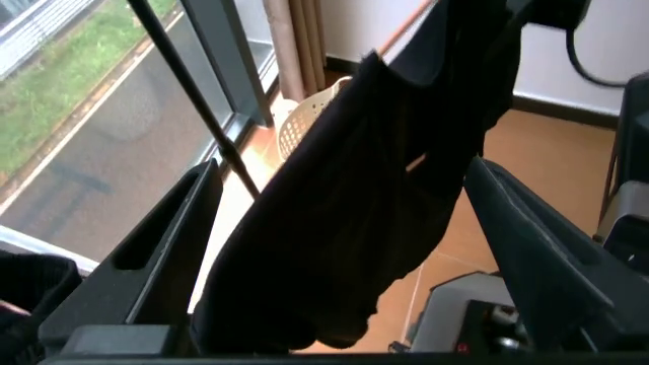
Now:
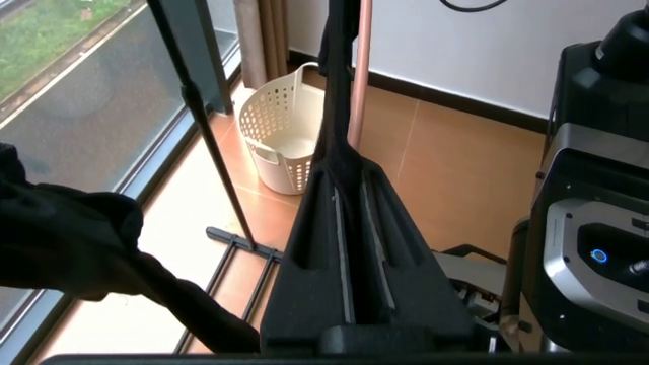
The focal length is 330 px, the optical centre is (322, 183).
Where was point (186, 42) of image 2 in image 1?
[224, 63]
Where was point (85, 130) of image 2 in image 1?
[139, 158]
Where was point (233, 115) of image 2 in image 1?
[274, 128]
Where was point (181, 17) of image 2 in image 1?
[218, 42]
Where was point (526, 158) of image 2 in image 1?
[588, 161]
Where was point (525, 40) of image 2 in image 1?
[588, 33]
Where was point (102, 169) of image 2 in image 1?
[156, 191]
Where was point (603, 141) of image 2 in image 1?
out of view
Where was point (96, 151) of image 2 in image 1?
[150, 176]
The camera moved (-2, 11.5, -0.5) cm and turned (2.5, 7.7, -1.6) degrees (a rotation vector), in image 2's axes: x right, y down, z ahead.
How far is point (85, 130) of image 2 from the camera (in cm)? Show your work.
Match in image 1: (139, 158)
Lens distortion: small
With the camera's turn undone = (139, 158) rotated by (-2.5, -7.7, 1.6) degrees = (77, 165)
Shift in y = 165 − 130 = 35 px
Pixels from centre = 165 − 183 = -18 px
Depth = (focal length × move down − pixels from centre × move ahead) ÷ shift = (330 × 11.5 − (-18) × (-0.5)) ÷ 35 = (3795 − 9) ÷ 35 = 3786 ÷ 35 = 108.2 cm
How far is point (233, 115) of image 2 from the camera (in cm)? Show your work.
Match in image 1: (274, 128)
Lens distortion: small
With the camera's turn undone = (274, 128) rotated by (-2.5, -7.7, 1.6) degrees = (229, 139)
Shift in y = 139 − 115 = 24 px
Pixels from centre = 139 − 183 = -44 px
Depth = (focal length × move down − pixels from centre × move ahead) ÷ shift = (330 × 11.5 − (-44) × (-0.5)) ÷ 24 = (3795 − 22) ÷ 24 = 3773 ÷ 24 = 157.2 cm
